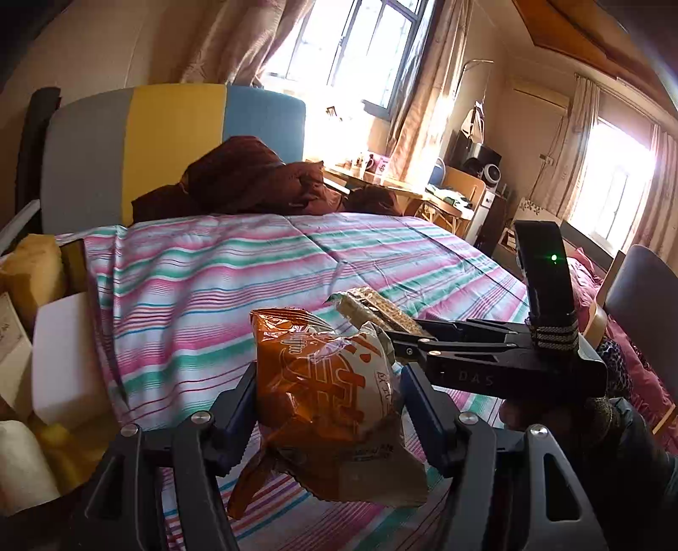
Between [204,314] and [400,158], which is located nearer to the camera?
[204,314]

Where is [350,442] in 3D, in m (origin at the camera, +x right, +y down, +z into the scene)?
(0.006, 0.052, 0.082)

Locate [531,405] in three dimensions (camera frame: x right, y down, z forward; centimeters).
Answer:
(11.7, 6.4, 11.1)

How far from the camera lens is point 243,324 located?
0.237m

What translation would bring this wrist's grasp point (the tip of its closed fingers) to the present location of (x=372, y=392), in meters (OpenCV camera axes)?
(0.015, 0.000, -0.041)

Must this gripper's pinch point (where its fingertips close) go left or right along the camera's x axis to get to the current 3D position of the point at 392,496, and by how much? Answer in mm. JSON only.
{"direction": "right", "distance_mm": 23}

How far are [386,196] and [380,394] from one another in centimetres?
71.8

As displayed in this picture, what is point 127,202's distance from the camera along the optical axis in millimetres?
655

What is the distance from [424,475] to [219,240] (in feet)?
1.229

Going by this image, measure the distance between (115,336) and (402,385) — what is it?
0.740ft

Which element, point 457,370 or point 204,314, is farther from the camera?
point 204,314

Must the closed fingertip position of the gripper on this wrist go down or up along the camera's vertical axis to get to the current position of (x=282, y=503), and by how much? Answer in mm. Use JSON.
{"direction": "down", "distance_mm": 86}

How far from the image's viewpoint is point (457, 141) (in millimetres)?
2014

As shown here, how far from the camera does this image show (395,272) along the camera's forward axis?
0.422 m

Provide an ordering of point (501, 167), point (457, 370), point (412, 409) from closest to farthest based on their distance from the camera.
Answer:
point (412, 409) → point (457, 370) → point (501, 167)

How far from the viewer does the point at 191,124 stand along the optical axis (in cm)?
68.0

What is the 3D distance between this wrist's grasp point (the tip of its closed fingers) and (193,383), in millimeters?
109

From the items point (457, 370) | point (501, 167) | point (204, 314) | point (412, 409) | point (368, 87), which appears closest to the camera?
point (412, 409)

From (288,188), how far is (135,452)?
48.0 cm

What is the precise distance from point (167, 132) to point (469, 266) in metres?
1.038

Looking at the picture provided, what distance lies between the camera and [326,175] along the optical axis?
1.240 meters

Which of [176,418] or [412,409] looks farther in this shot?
[176,418]

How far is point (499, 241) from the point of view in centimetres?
234.1

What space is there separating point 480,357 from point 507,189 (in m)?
3.154

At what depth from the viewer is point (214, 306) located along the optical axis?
0.240 metres

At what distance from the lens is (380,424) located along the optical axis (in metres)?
0.086

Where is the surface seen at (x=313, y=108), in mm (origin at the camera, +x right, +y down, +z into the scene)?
(-100, -963, 1077)
